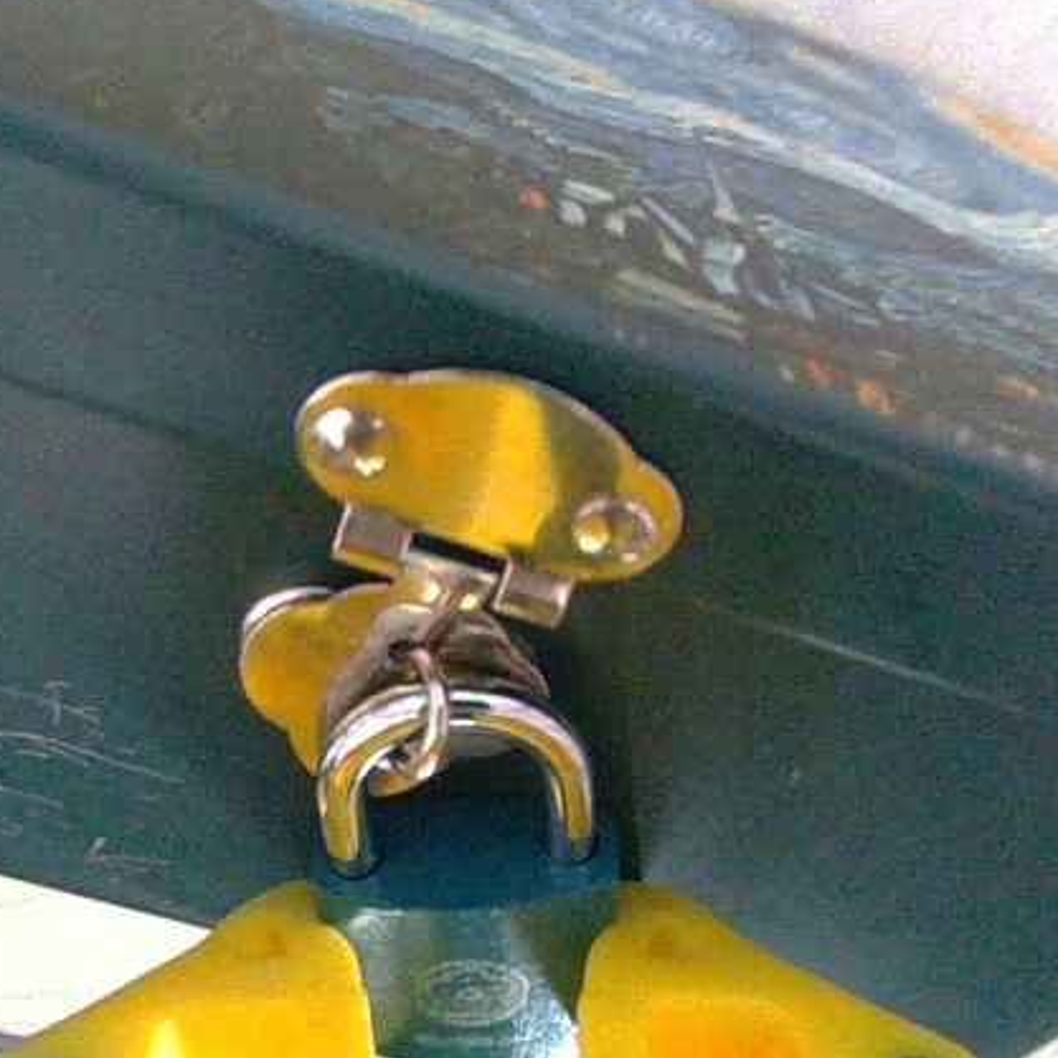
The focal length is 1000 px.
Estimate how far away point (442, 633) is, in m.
0.07
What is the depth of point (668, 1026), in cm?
6.9
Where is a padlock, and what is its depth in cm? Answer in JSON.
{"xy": [473, 896], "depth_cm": 7.9}
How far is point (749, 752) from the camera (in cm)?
8.1
